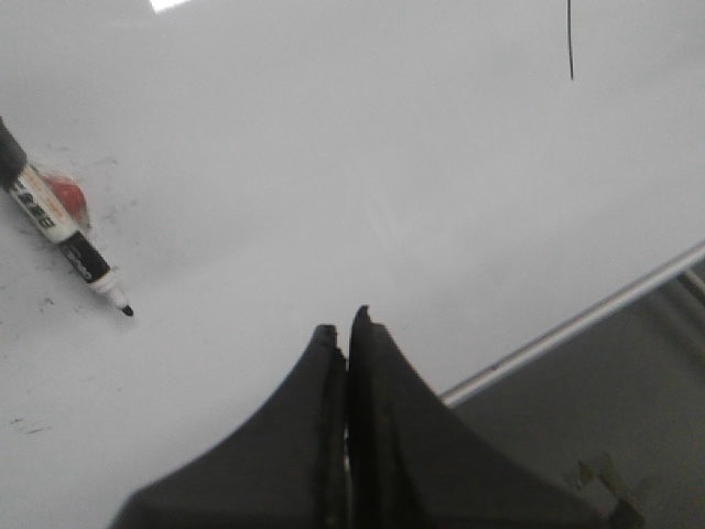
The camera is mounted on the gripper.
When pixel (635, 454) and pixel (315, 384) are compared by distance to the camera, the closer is pixel (315, 384).
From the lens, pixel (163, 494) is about 2.2 inches away.
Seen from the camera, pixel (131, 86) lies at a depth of 11.6 inches.
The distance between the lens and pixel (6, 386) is 12.7 inches.
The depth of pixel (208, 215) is 13.1 inches.
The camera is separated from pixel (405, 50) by 13.5 inches.
